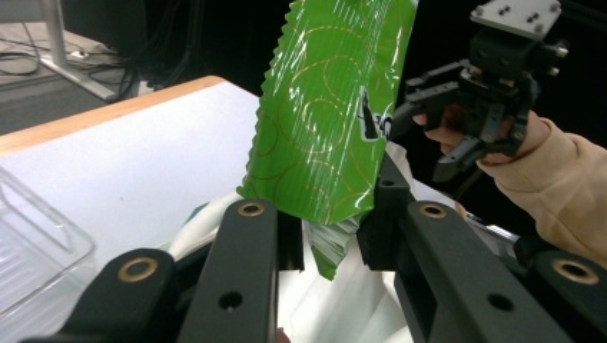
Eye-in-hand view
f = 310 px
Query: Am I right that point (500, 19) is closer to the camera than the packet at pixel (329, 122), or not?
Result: nope
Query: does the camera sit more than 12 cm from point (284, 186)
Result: nope
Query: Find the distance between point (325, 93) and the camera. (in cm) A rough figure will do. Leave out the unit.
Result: 9
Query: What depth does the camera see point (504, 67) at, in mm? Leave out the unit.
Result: 242
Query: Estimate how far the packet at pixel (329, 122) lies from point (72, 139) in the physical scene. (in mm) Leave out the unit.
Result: 424
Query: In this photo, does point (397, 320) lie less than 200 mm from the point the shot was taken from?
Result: nope
